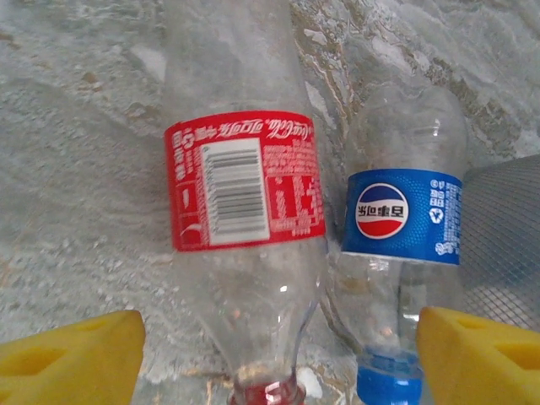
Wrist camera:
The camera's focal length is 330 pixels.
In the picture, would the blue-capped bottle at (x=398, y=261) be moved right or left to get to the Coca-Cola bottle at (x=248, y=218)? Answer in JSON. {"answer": "left"}
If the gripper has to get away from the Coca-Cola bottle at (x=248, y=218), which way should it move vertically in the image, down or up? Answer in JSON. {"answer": "down"}
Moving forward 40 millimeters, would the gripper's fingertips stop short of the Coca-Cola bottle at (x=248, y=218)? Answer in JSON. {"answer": false}
